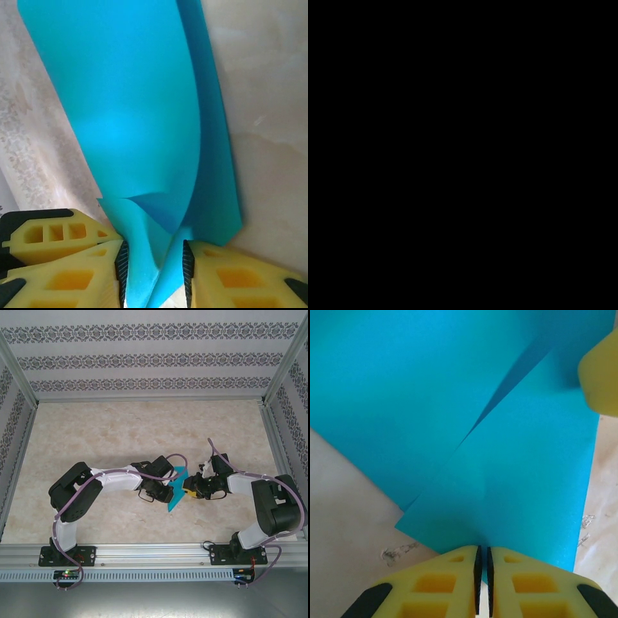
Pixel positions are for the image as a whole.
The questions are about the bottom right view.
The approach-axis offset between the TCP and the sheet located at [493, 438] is 1.5 cm.
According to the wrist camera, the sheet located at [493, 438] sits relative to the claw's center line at 4.2 cm up.
